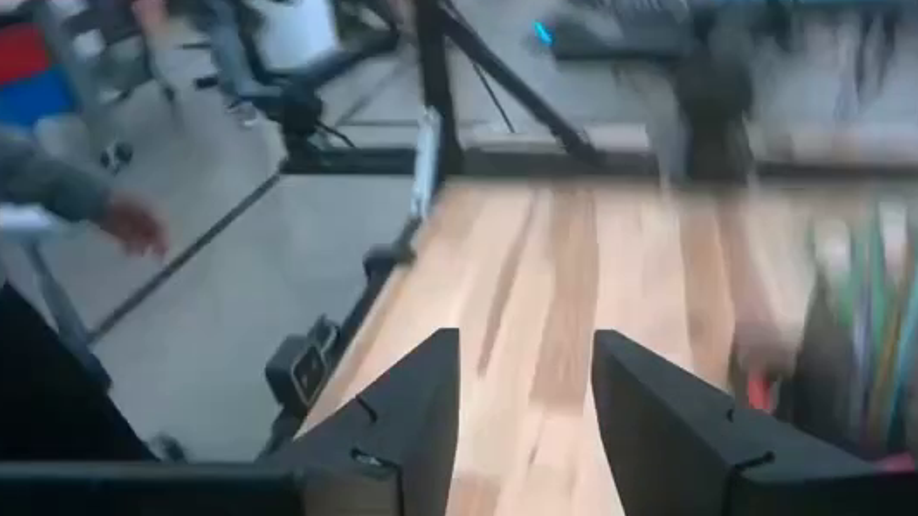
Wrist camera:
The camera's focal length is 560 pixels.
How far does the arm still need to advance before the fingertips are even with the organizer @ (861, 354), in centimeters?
23.5 centimeters
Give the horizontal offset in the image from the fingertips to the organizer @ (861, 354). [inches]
9.9 inches to the right
